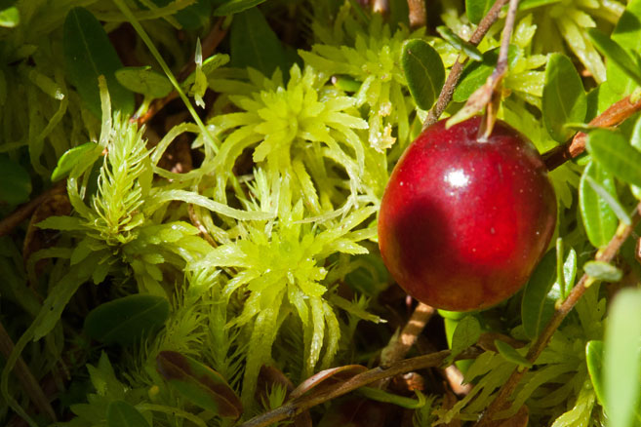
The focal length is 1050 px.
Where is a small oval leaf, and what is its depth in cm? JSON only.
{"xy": [93, 61], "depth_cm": 9.2}
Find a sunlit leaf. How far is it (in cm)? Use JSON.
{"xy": [422, 72], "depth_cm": 8.3}
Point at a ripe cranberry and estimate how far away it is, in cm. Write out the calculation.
Location: (465, 216)
Endpoints: (428, 304), (504, 123)
Apparent span = sqrt((504 - 428)^2 + (304 - 123)^2) = 196 px
Actual span: about 1.4 cm
Distance from the camera = focal length * actual span / apparent span = 1050 * 1.4 / 196 = 7.5 cm
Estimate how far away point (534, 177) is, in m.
0.075
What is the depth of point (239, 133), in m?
0.095
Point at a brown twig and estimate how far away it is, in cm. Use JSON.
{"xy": [306, 403], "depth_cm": 8.4}
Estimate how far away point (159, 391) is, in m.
0.087
